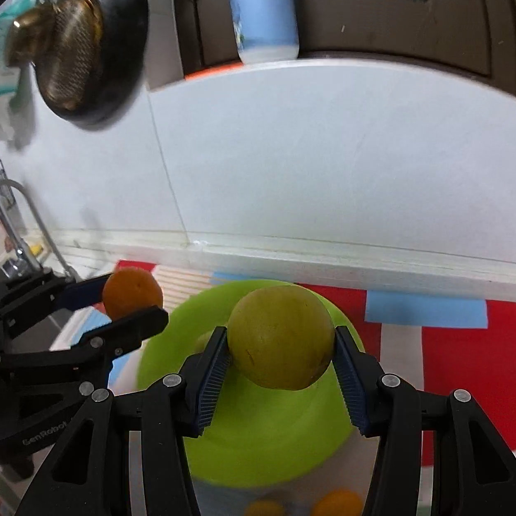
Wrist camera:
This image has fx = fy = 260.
**How wide must the gripper open to fit around the big yellow fruit at column 280, row 330? [m]**
0.045 m

**Say the depth of the green plate. [m]**
0.174 m

**Estimate the camera's range to the big yellow fruit at column 280, row 330. [m]**
0.094 m

